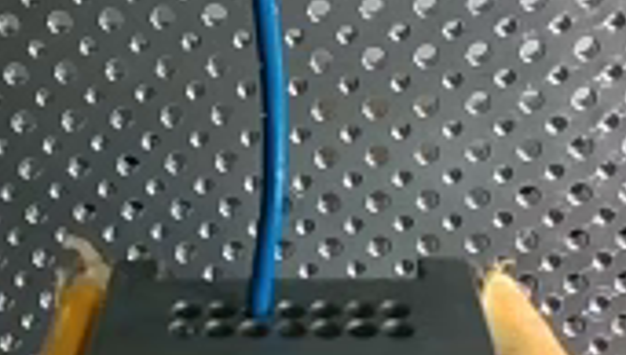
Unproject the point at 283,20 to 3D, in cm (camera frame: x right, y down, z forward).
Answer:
(-1.1, -6.0, 41.8)

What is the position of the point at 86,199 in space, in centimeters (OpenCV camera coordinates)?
(-9.3, 0.9, 44.7)

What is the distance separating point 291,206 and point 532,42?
115 millimetres

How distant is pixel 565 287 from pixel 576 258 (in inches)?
0.55

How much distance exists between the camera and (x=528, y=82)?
0.428m

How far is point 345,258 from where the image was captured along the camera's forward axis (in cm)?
45.7

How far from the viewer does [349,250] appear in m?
0.455

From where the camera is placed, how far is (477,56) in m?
0.423

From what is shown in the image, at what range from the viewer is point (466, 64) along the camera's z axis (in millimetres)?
425

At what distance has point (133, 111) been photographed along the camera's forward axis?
1.417ft

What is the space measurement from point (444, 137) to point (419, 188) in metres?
0.024

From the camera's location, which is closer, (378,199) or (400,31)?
(400,31)

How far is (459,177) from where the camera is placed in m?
0.443

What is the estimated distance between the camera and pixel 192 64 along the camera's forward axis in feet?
1.393

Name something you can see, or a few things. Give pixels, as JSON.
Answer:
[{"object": "black connector", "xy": [287, 342]}]

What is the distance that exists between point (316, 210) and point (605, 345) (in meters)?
0.137
